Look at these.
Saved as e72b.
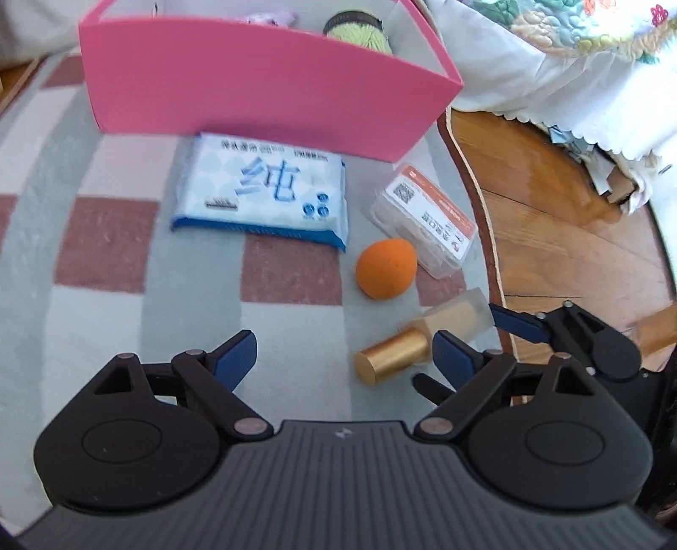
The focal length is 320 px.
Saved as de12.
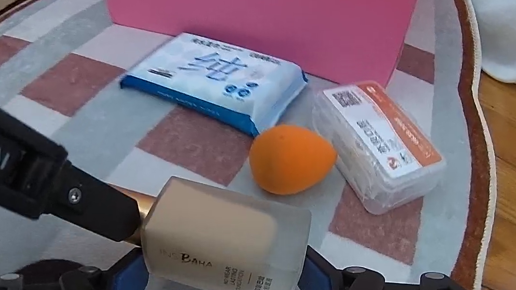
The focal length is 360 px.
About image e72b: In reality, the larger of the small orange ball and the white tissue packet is the white tissue packet.
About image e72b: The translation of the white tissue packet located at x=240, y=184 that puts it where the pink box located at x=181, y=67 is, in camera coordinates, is 1.4 inches left, 2.9 inches up and 1.7 inches back.
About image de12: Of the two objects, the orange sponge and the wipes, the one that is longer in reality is the wipes.
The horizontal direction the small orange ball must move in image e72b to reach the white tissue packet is left.
